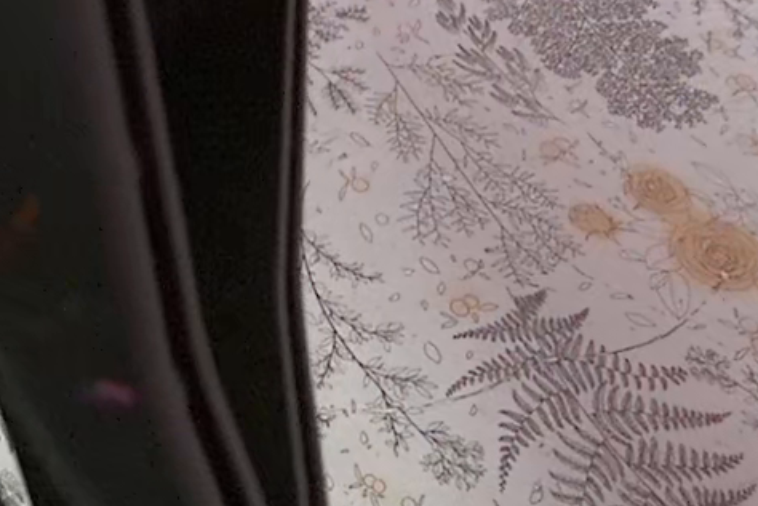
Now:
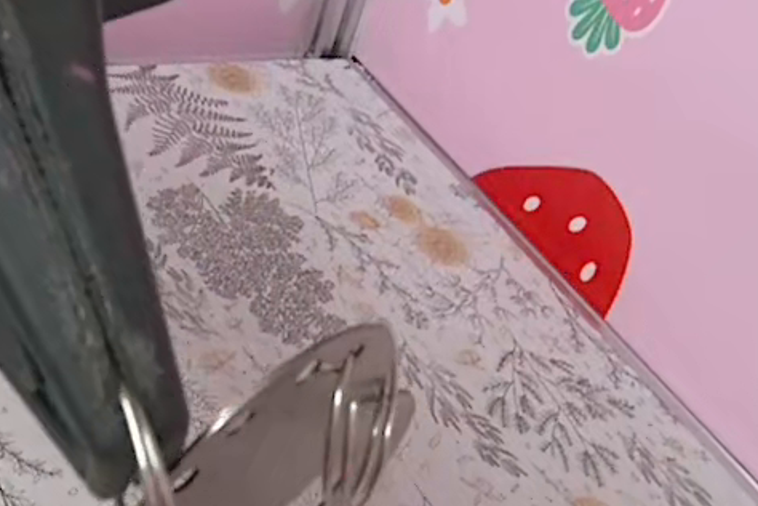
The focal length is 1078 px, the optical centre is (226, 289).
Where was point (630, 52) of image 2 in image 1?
out of view
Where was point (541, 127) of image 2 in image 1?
out of view
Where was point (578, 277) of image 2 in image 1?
out of view
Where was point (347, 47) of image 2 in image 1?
out of view
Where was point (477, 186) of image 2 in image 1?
out of view
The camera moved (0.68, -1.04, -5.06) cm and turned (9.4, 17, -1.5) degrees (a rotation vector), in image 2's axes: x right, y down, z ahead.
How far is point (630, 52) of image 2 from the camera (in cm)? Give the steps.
Match in image 1: out of view, so can't triangulate
Depth ≈ 72.0 cm
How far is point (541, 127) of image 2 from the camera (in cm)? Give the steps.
Match in image 1: out of view, so can't triangulate
Depth ≈ 79.0 cm
